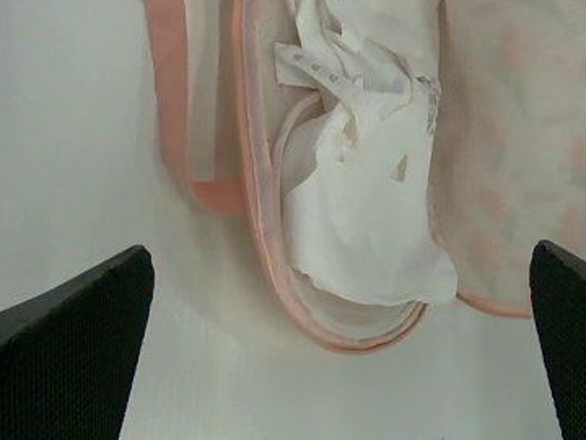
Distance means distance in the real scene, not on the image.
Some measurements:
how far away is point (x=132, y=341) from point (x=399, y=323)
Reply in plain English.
Roughly 0.248 m in a straight line.
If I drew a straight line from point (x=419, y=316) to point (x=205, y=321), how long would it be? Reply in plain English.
Approximately 0.133 m.
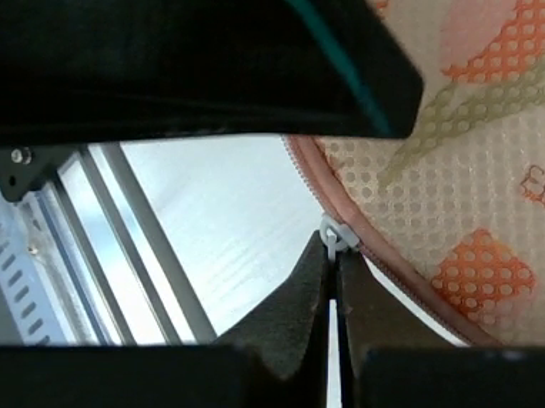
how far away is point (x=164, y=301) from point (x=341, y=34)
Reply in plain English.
Roughly 0.227 m in a straight line.
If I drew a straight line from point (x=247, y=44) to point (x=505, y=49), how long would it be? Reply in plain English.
Approximately 0.054 m.
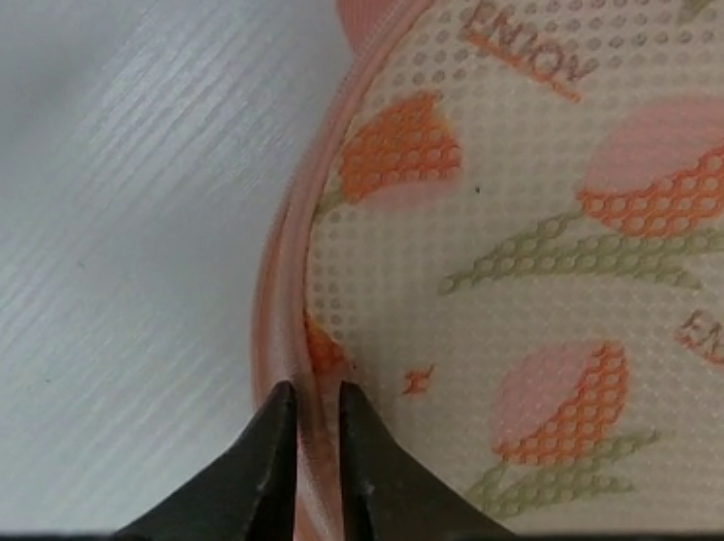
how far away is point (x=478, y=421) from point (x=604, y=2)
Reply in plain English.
Roughly 0.075 m in a straight line.
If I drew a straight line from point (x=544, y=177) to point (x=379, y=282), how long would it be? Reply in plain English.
Approximately 0.034 m.
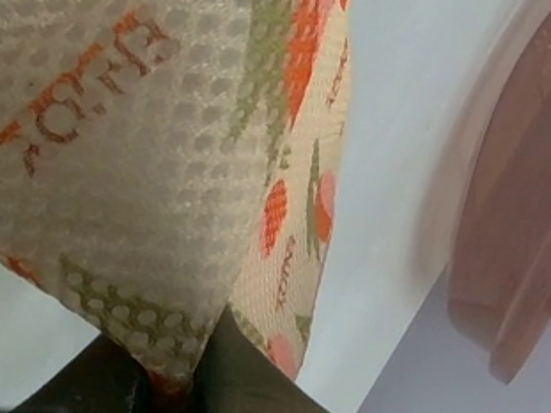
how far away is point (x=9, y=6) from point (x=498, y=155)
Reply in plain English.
Roughly 0.565 m in a straight line.
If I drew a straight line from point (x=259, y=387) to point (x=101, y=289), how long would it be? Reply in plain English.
Approximately 0.025 m.
